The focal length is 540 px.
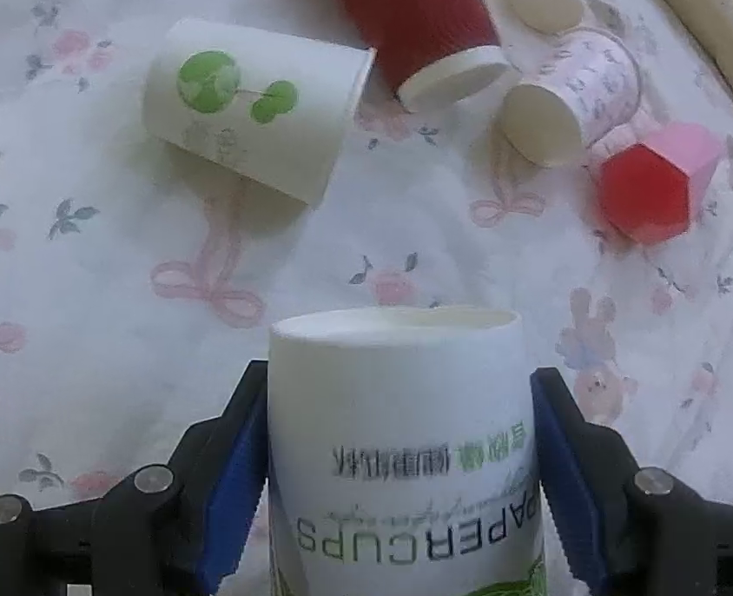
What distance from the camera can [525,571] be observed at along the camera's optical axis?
92mm

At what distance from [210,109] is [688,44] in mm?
446

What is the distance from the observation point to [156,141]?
0.22m

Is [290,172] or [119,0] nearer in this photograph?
[290,172]

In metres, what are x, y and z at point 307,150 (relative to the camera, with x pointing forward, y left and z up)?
(0.187, 0.022, 0.053)

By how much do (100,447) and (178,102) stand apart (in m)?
0.13

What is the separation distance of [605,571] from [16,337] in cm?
19.8

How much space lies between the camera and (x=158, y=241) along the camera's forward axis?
0.21 m

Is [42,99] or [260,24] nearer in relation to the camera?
[42,99]

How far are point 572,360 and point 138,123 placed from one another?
246 mm

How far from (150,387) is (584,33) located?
29.5cm

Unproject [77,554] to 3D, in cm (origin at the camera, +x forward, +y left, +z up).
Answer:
(7.0, 4.6, -4.2)

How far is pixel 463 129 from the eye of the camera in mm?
288

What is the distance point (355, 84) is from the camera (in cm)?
18.2

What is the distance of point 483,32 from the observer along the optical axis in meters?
0.23

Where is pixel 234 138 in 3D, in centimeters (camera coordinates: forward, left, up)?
(18.9, 5.0, 5.8)

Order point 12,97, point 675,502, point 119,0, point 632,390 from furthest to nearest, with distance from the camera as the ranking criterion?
point 632,390 > point 119,0 > point 12,97 > point 675,502

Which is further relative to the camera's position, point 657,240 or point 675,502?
point 657,240

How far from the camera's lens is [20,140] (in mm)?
190

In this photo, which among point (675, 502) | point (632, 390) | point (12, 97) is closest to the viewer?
point (675, 502)

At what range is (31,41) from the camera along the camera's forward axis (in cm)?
19.7

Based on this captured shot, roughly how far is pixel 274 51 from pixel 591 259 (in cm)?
21.5

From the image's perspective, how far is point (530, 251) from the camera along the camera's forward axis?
0.925 ft
